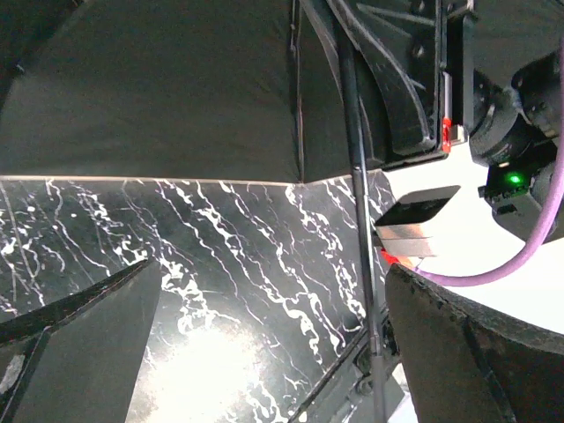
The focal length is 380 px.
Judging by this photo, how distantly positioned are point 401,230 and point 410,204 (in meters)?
0.03

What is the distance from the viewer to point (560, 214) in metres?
0.29

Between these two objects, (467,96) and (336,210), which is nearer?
(467,96)

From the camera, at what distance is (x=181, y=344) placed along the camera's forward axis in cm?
51.3

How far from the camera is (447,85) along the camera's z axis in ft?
0.73

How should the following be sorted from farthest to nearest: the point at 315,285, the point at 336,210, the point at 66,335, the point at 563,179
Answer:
1. the point at 336,210
2. the point at 315,285
3. the point at 563,179
4. the point at 66,335

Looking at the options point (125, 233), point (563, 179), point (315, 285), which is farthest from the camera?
point (315, 285)

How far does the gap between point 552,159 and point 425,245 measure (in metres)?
0.15

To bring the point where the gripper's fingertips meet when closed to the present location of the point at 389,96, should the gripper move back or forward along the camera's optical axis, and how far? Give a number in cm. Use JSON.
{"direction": "forward", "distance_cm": 7.7}

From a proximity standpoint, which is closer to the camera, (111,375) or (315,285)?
(111,375)

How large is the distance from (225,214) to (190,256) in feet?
0.29

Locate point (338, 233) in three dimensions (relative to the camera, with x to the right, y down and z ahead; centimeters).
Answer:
(10.6, 4.1, 71.6)

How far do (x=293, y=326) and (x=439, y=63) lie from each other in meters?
0.48

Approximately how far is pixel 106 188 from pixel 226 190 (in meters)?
0.18

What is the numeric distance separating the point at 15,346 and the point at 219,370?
508 millimetres

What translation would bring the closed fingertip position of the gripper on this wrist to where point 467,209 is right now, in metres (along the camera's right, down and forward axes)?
(0.115, -0.020, 0.078)

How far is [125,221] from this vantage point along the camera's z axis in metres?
0.53

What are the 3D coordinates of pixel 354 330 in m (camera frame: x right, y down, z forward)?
(0.126, 0.208, 0.662)

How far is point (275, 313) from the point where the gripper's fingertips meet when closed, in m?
0.47

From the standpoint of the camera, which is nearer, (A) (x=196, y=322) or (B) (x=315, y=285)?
(A) (x=196, y=322)

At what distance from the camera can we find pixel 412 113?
0.22 m

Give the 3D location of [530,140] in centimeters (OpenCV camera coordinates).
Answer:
(18.4, -5.3, 28.4)

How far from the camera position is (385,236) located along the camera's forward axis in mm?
229

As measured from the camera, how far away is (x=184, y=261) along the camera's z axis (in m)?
0.55

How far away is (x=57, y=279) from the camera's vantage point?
0.46 metres

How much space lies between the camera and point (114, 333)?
0.10 meters

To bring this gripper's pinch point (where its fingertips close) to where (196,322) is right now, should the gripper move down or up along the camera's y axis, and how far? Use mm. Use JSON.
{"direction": "down", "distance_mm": 138}
